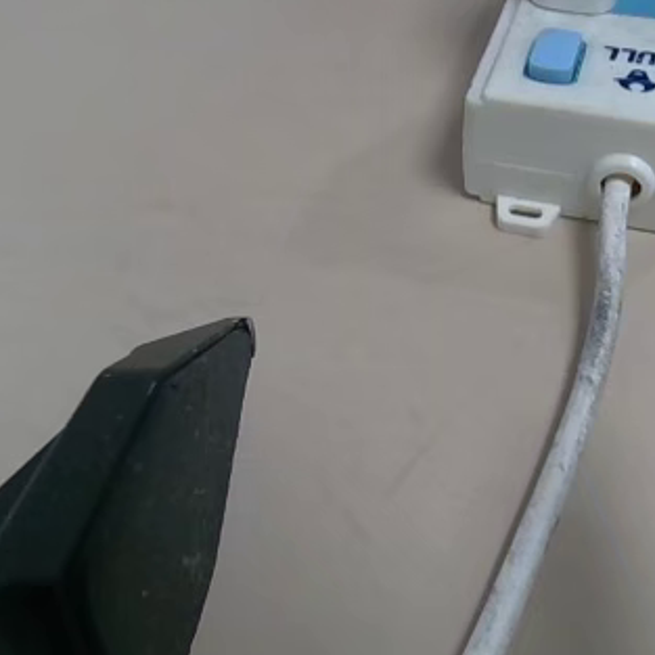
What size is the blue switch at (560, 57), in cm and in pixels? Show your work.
True size ~ 1.2 cm
Opposite edges: (530, 50), (581, 62)
Apparent size = sqrt((581 - 530)**2 + (62 - 50)**2) = 52 px
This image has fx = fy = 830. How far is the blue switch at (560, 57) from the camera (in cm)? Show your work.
Depth = focal length * true size / apparent size = 830 * 1.2 / 52 = 19.2 cm
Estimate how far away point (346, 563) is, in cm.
14.9
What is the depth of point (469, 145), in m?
0.196
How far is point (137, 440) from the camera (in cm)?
6.9
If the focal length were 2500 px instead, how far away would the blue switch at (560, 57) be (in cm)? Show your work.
Depth = focal length * true size / apparent size = 2500 * 1.2 / 52 = 57.7 cm
